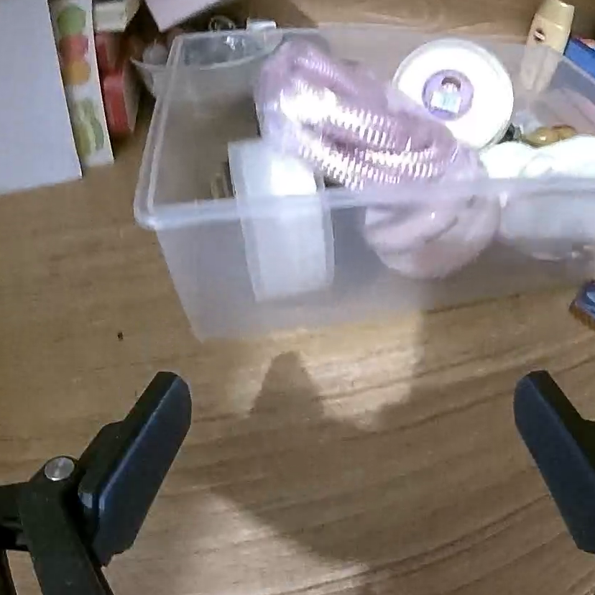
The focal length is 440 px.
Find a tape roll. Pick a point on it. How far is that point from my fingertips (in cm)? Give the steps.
Where the fingertips would meet: at (352, 372), depth: about 13.1 cm
Tape roll: at (287, 238), depth: about 13.6 cm
Forward = object depth - fingertip depth = 13.6 - 13.1 = 0.5 cm
Right of the fingertips: about -2.0 cm
Down from the fingertips: about -4.1 cm
Straight-line distance = sqrt(forward^2 + right^2 + down^2) = sqrt(0.5^2 + (-2.0)^2 + (-4.1)^2) = 4.6 cm
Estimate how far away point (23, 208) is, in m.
0.209
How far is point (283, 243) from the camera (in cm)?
13.8
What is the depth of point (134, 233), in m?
0.207
